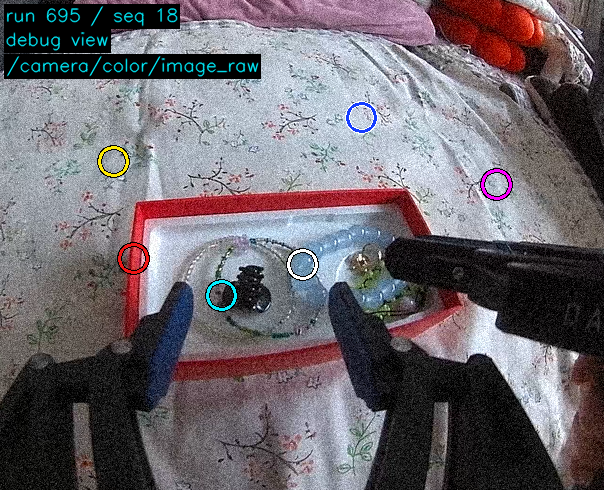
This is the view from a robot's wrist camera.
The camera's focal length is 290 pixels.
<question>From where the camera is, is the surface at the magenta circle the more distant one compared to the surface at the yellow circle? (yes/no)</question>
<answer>yes</answer>
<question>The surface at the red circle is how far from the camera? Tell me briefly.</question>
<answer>13 cm or so.</answer>
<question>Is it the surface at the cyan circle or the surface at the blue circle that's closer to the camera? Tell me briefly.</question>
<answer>The surface at the cyan circle sits closer.</answer>
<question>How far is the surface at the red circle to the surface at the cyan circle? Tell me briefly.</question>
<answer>The distance is about 5 cm.</answer>
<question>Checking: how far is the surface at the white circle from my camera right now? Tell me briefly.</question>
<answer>It's 16 cm away.</answer>
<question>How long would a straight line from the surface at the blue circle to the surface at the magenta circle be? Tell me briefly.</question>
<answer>They're about 19 cm apart.</answer>
